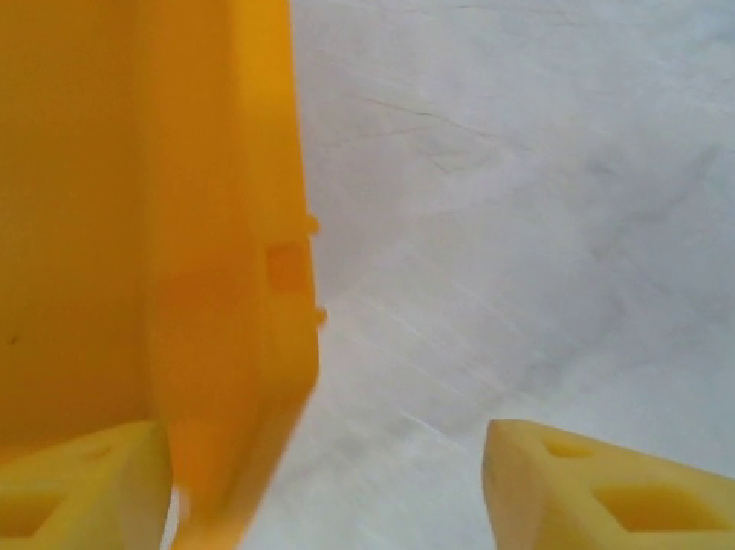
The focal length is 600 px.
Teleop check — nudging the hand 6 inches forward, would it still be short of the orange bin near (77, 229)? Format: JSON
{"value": false}
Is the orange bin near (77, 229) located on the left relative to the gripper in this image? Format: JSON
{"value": true}
